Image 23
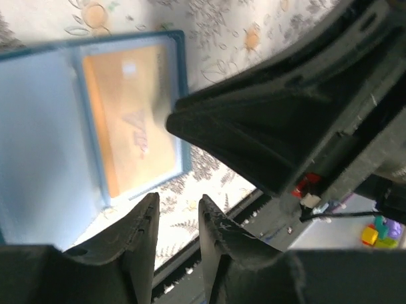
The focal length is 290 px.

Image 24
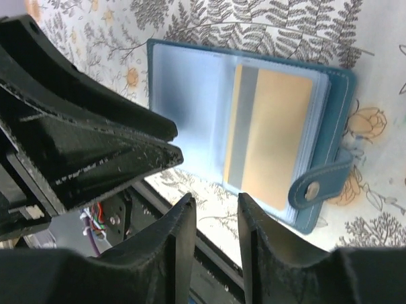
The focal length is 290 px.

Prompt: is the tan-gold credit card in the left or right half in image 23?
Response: Left.

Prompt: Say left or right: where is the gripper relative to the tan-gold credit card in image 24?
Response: Left.

